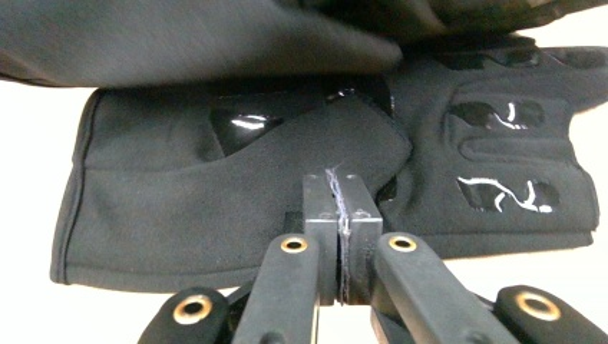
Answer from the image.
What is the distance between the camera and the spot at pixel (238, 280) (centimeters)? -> 10.8 centimeters
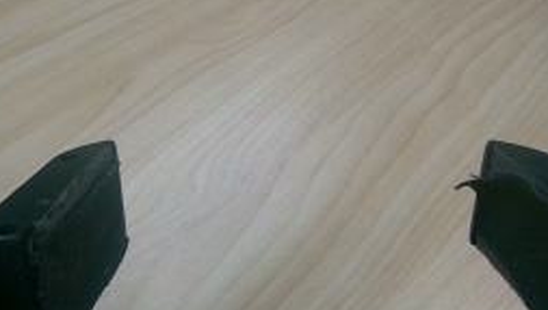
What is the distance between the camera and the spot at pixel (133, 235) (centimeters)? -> 21.5 centimeters
